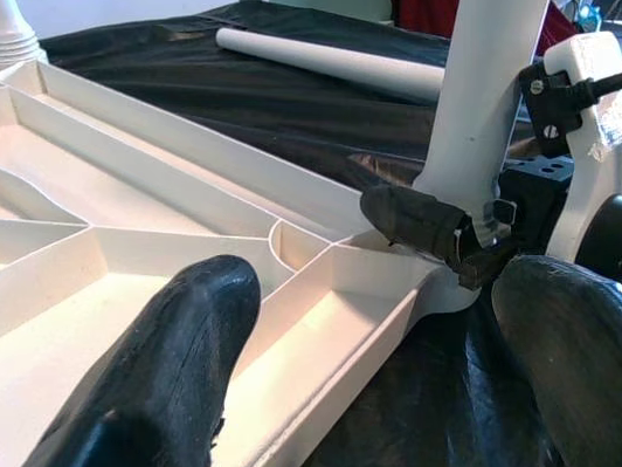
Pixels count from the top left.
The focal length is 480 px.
[INFO] depth to point x=458, y=229: 20.0 cm
[INFO] camera range to point x=54, y=220: 26.2 cm
[INFO] viewer distance to point x=382, y=459: 17.7 cm
[INFO] camera distance point x=235, y=207 minus point x=205, y=282: 18.1 cm
[INFO] direct distance point x=235, y=207–point x=548, y=62: 16.6 cm
